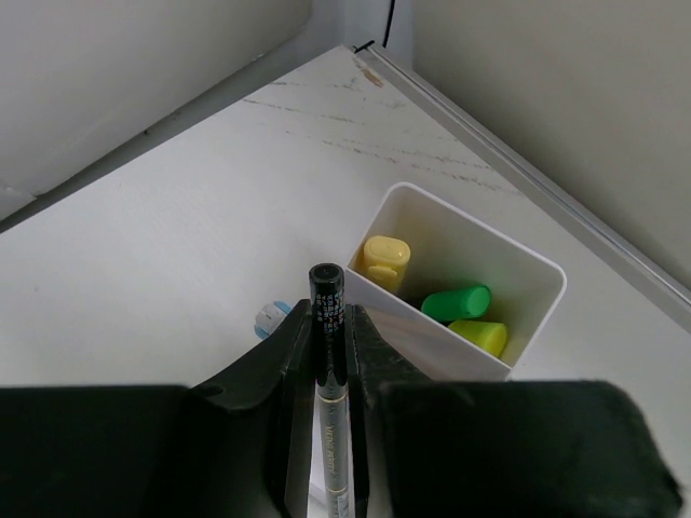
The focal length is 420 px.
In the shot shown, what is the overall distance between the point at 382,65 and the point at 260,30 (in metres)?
0.145

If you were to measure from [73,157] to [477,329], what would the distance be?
0.399 meters

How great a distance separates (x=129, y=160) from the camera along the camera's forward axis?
17.32 inches

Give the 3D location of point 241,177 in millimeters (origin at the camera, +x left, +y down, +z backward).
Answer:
(93, -76, -368)

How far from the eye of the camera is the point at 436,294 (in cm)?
25.3

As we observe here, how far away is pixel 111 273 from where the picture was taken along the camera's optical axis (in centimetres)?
32.4

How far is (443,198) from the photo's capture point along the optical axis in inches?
14.60

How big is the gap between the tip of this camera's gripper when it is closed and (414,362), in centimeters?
11.4

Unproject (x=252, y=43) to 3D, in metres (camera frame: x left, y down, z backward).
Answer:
(0.108, -0.248, -0.470)

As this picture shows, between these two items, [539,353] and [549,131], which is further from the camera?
[549,131]

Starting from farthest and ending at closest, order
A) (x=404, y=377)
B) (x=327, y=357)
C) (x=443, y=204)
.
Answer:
(x=443, y=204), (x=327, y=357), (x=404, y=377)

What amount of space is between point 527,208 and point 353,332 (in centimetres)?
31.1

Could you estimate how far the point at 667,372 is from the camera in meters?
0.316

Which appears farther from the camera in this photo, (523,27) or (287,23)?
(287,23)

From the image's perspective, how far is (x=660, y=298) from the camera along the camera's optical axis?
348 mm

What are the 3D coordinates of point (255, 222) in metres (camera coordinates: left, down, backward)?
(0.077, -0.035, -0.350)

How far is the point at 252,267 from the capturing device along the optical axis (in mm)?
333

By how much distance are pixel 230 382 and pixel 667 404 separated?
1.152 feet

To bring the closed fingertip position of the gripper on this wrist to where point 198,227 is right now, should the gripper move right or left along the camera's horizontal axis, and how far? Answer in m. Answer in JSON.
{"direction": "left", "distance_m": 0.117}

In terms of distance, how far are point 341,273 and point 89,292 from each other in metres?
0.275

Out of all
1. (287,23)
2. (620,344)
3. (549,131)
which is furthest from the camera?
(287,23)

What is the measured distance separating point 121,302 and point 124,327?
0.020 meters

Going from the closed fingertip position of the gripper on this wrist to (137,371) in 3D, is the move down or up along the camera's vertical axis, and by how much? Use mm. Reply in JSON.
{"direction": "down", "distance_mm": 58}

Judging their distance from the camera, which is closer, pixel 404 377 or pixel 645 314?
pixel 404 377

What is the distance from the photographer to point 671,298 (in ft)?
1.148

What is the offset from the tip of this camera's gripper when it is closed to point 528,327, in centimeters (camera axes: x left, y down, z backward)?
(-9.6, 1.5, -6.1)

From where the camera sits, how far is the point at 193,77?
442 mm
